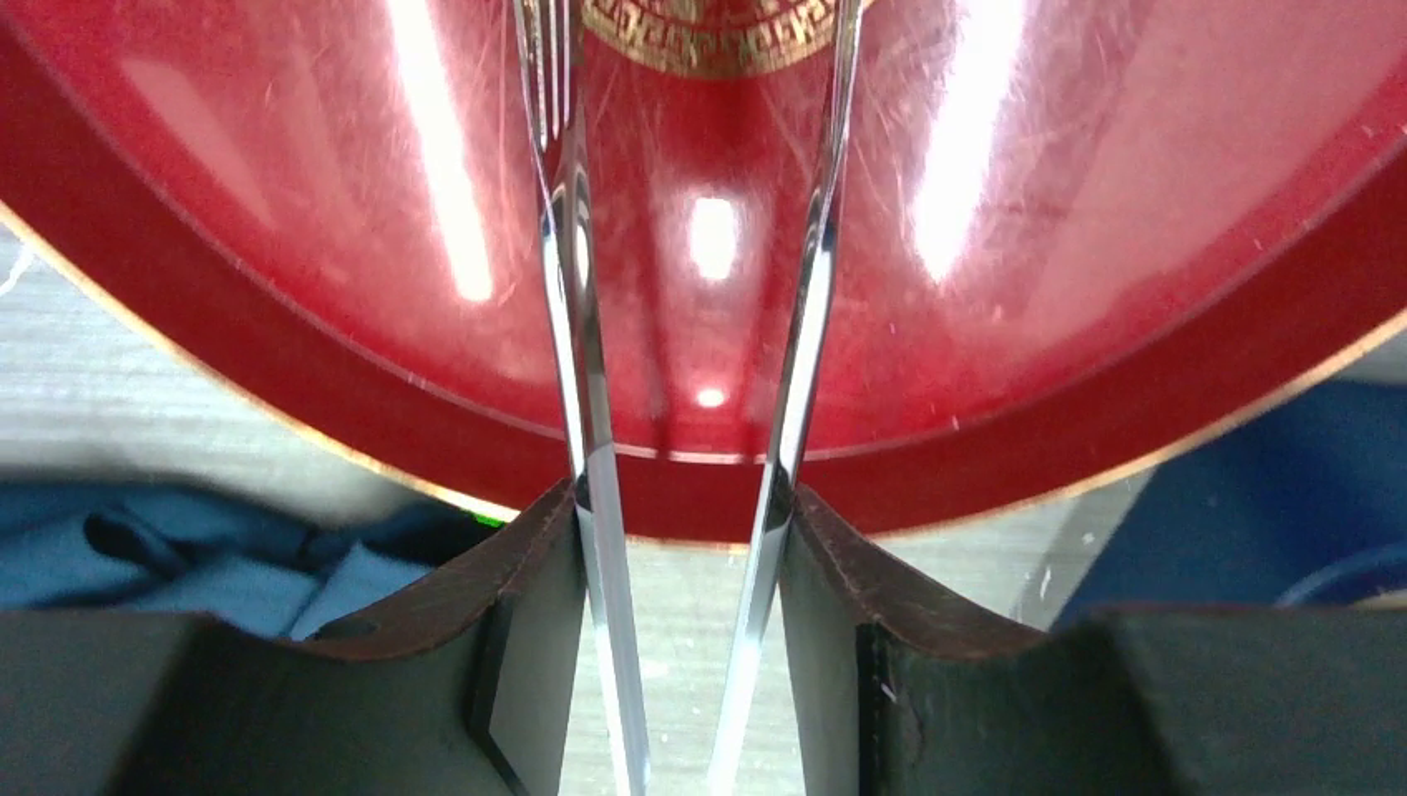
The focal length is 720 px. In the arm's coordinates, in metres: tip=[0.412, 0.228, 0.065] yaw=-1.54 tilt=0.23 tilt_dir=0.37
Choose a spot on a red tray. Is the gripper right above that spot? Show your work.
Red tray: at (1125, 231)
Going straight down, the gripper lands at: (695, 366)
Error right in the picture ≈ 0.093 m
Error up in the picture ≈ 0.042 m
Picture right, in the arm's axes = (cos(yaw), sin(yaw)) = (cos(-1.54), sin(-1.54)) = (0.031, -1.000)
Picture up, in the arm's axes = (-sin(yaw), cos(yaw)) = (1.000, 0.031)
Move = error right × picture right + error up × picture up = 0.093 × (0.031, -1.000) + 0.042 × (1.000, 0.031) = (0.045, -0.092) m
Goal = tip + move = (0.412, 0.228) + (0.045, -0.092) = (0.457, 0.136) m
Distance to move = √(0.045² + (-0.092)²) = 0.102 m
Lined up (within 0.02 m)? 0.102 ≥ 0.02, so no
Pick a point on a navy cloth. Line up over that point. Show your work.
Navy cloth: at (143, 548)
Going straight down, the gripper lands at: (695, 366)
Error right in the picture ≈ -0.177 m
Error up in the picture ≈ -0.072 m
Picture right, in the arm's axes = (cos(yaw), sin(yaw)) = (cos(-1.54), sin(-1.54)) = (0.031, -1.000)
Picture up, in the arm's axes = (-sin(yaw), cos(yaw)) = (1.000, 0.031)
Move = error right × picture right + error up × picture up = -0.177 × (0.031, -1.000) + (-0.072) × (1.000, 0.031) = (-0.077, 0.175) m
Goal = tip + move = (0.412, 0.228) + (-0.077, 0.175) = (0.335, 0.403) m
Distance to move = √((-0.077)² + 0.175²) = 0.191 m
Lined up before the move (within 0.02 m)? 0.191 ≥ 0.02, so no
